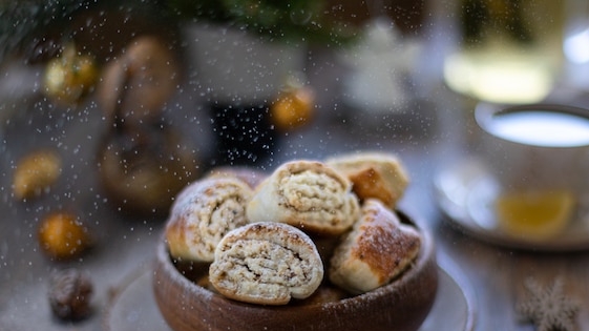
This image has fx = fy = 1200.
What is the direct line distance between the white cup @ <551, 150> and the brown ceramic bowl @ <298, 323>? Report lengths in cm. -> about 27.0 cm
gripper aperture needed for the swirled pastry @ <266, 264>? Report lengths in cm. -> about 5.9 cm
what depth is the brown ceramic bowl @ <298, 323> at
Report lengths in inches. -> about 25.1 in
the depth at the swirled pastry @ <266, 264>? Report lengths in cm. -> about 63.5 cm
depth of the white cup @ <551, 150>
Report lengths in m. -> about 0.823 m
